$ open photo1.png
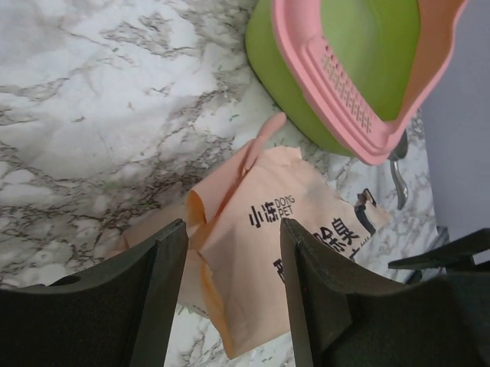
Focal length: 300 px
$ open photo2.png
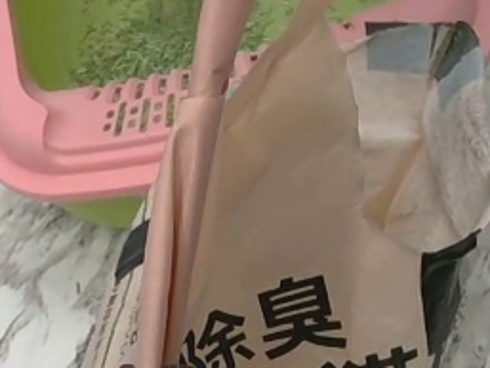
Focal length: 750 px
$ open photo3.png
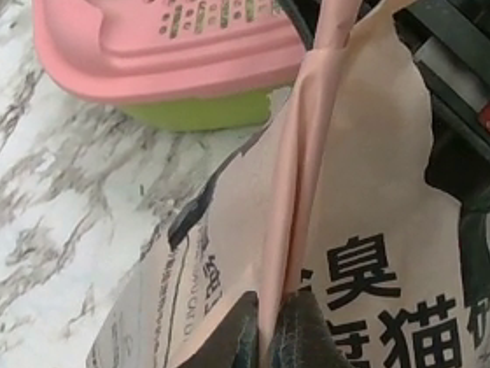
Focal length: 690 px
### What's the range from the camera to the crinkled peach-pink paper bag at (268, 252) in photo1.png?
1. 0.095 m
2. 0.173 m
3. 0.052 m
2

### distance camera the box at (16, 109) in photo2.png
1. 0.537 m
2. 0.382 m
2

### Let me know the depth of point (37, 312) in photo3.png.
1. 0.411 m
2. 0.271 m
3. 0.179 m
1

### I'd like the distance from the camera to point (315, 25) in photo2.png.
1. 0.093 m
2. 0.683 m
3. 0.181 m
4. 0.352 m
3

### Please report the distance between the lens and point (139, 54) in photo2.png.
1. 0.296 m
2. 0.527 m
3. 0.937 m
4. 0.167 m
2

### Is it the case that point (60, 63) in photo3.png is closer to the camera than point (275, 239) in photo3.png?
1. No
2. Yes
1

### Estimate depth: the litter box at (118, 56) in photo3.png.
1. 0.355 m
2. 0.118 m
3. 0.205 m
1

